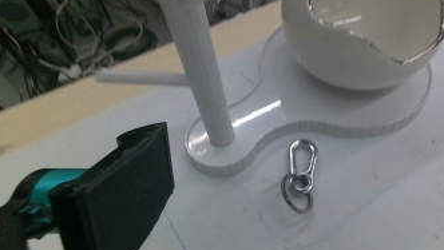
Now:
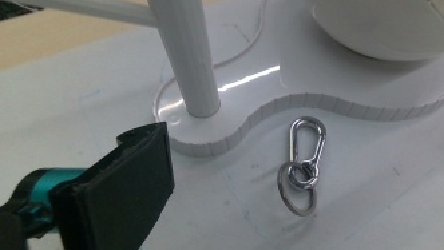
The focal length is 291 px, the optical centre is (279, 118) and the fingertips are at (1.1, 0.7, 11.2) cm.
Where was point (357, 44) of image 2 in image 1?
[336, 81]
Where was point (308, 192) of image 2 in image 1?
[306, 196]
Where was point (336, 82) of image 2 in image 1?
[322, 110]
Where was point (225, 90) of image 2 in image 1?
[238, 125]
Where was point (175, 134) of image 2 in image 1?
[203, 160]
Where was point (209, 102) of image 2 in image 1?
[226, 133]
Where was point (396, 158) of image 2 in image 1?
[375, 165]
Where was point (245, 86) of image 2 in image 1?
[253, 120]
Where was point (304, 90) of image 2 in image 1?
[297, 119]
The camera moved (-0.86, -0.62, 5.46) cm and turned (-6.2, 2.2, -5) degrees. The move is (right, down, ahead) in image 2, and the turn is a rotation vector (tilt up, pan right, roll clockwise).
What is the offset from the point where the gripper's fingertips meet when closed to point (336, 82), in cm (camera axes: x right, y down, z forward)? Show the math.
Match in image 1: (322, 110)
Lens distortion: small
Without the rotation = (322, 110) rotated by (6.2, -2.2, 5) degrees = (313, 82)
Shift in x = 313 - 336 = -23 px
Pixels from centre = 313 - 279 = 34 px
Depth = (focal length * move right - pixels from centre * move ahead) / shift = (291 * (-0.86) - 34 * 5.46) / (-23) = (-250.26 - 185.64) / (-23) = -435.9 / (-23) = 19.0 cm
Right of the camera = (x - centre x) * depth / focal length = (336 - 279) * 19.0 / 291 = 3.7 cm
Down from the camera = (y - centre y) * depth / focal length = (82 - 118) * 19.0 / 291 = -2.4 cm
From the fingertips = (right, down, depth) - fingertips = (3.7, -2.4, 19.0) - (1.1, 0.7, 11.2) = (2.6, -3.1, 7.8) cm
Between the fingers? no
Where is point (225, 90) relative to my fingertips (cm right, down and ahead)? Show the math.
Match in image 1: (238, 125)
Lens distortion: small
Without the rotation = (238, 125) rotated by (6.2, -2.2, 5) degrees = (227, 89)
Shift in x = 227 - 225 = 2 px, too small to triangulate
Estimated depth: about 18.2 cm
Right of the camera = (x - centre x) * depth / focal length = (225 - 279) * 18.2 / 291 = -3.4 cm
Down from the camera = (y - centre y) * depth / focal length = (90 - 118) * 18.2 / 291 = -1.8 cm
From the fingertips = (right, down, depth) - fingertips = (-3.4, -1.8, 18.2) - (1.1, 0.7, 11.2) = (-4.5, -2.5, 7.0) cm
Between the fingers? no
